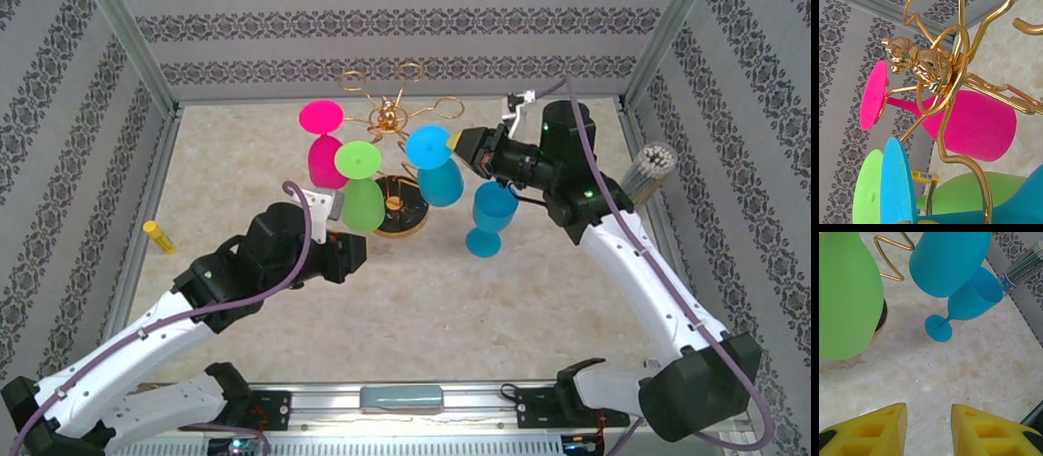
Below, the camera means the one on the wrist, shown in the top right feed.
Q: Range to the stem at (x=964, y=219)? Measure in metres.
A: roughly 0.126 m
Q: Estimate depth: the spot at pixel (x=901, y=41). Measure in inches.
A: roughly 7.6 in
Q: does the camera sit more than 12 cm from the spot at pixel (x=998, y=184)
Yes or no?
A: yes
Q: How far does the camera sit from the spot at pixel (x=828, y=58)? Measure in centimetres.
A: roughly 76.0 cm
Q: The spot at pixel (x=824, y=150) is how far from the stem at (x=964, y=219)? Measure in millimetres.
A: roughly 680 mm
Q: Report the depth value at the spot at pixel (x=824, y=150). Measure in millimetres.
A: roughly 736 mm
